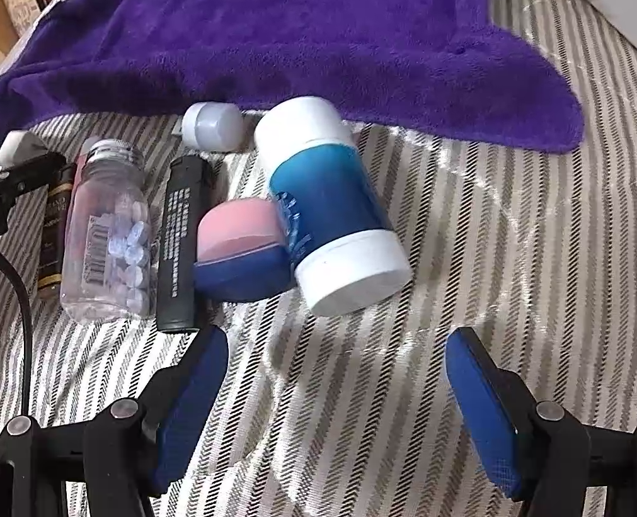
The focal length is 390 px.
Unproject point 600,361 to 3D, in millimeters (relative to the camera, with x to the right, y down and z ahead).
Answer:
(102, 40, 111)

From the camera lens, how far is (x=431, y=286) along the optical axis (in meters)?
0.135

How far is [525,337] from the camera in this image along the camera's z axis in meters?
0.122

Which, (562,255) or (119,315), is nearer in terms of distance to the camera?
(562,255)

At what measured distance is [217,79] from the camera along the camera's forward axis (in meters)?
0.158

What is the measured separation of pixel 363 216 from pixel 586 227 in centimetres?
9.4

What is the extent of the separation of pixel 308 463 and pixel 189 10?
280mm

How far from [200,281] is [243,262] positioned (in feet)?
0.060

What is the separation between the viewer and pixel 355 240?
0.373 ft

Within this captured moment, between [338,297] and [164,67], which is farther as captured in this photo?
[164,67]

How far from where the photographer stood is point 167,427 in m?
0.070

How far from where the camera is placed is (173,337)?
5.84 inches

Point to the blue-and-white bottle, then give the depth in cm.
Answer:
(330,201), 11.9 cm

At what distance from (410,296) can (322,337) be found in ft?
0.113

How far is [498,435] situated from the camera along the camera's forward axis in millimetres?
69

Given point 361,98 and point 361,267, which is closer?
point 361,267

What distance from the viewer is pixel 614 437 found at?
0.059m

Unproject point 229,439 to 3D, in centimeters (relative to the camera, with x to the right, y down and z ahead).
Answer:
(-3.3, 6.7, 13.0)
